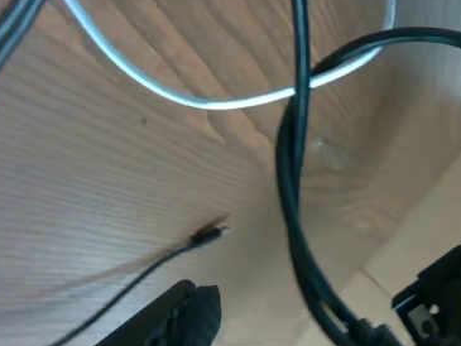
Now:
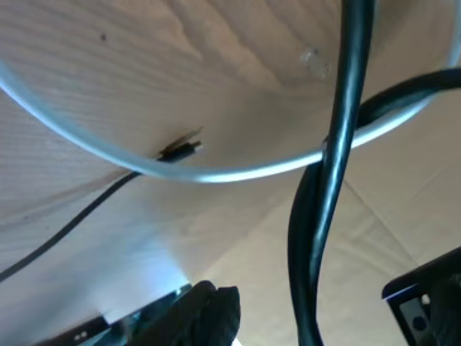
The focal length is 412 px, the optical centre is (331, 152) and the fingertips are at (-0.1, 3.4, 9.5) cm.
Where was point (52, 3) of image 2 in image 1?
[108, 91]
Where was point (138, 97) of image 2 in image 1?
[171, 177]
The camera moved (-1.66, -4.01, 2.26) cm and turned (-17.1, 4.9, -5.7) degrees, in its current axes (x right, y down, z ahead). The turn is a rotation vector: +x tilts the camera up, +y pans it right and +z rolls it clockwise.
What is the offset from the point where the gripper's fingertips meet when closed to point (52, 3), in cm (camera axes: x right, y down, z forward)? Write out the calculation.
Same point in image 1: (108, 91)
Lens distortion: small
Corrected for the turn = (108, 91) rotated by (17.1, -4.9, 5.7) degrees = (47, -81)
Shift in y = -81 - 3 = -84 px
Pixels from centre = -81 - 152 = -233 px
Depth = (focal length * move down - pixels from centre * move ahead) / shift = (412 * (-4.01) - (-233) * 2.26) / (-84) = (-1652.12 - (-526.58)) / (-84) = -1125.54 / (-84) = 13.4 cm
Right of the camera ~ -9.3 cm
Down from the camera ~ -4.9 cm
Offset = (right, down, depth) - fingertips = (-9.3, -4.9, 13.4) - (-0.1, 3.4, 9.5) = (-9.2, -8.3, 3.9) cm
Would closing now pinch that exact spot? no
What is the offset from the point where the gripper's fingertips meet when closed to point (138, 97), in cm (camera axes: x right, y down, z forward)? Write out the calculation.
Same point in image 1: (171, 177)
Lens distortion: small
Corrected for the turn = (171, 177) rotated by (17.1, -4.9, 5.7) degrees = (127, 31)
Shift in y = 31 - 97 = -66 px
Pixels from centre = 31 - 152 = -121 px
Depth = (focal length * move down - pixels from centre * move ahead) / shift = (412 * (-4.01) - (-121) * 2.26) / (-66) = (-1652.12 - (-273.46)) / (-66) = -1378.66 / (-66) = 20.9 cm
Right of the camera = (x - centre x) * depth / focal length = (138 - 331) * 20.9 / 412 = -9.8 cm
Down from the camera = (y - centre y) * depth / focal length = (97 - 152) * 20.9 / 412 = -2.8 cm
Offset = (right, down, depth) - fingertips = (-9.8, -2.8, 20.9) - (-0.1, 3.4, 9.5) = (-9.7, -6.2, 11.4) cm
Would closing now pinch that exact spot? no
